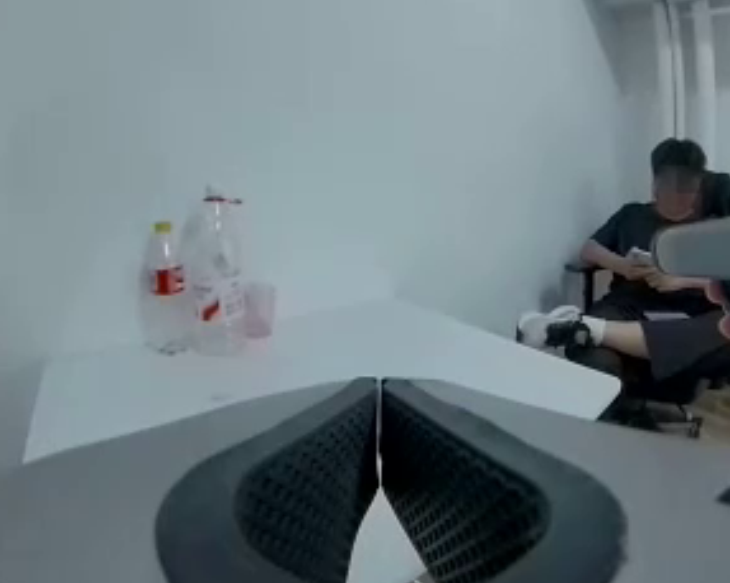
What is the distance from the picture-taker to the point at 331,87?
2.524 ft

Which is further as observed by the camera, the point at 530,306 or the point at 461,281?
the point at 530,306

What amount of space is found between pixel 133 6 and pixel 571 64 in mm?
1713

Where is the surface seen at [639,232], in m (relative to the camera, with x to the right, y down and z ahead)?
(1.104, -0.185, 1.338)

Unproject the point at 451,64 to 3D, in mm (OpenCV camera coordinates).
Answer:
(255, -650, 965)

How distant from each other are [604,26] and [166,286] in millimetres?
2386

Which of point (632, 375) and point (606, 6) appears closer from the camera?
point (632, 375)

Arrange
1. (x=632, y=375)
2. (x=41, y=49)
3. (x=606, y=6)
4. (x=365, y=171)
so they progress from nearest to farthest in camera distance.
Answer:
(x=41, y=49) → (x=365, y=171) → (x=632, y=375) → (x=606, y=6)

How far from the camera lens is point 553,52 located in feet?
4.23

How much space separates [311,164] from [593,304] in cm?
124.0

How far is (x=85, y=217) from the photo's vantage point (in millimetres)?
572

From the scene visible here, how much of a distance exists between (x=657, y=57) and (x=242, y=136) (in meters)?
2.10

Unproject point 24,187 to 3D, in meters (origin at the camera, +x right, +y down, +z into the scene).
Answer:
(-0.560, -0.136, 0.498)

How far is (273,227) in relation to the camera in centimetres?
78.7

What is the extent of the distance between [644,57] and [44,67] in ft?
8.74

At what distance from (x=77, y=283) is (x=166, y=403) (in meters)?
0.27

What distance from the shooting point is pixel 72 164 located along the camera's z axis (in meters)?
0.53

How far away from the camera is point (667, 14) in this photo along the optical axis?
1306 millimetres

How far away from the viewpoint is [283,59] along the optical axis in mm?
688

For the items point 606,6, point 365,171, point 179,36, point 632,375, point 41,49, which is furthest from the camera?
point 606,6

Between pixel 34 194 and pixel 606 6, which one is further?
pixel 606 6

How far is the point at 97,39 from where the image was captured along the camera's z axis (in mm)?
485

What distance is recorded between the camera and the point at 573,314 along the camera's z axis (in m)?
1.05
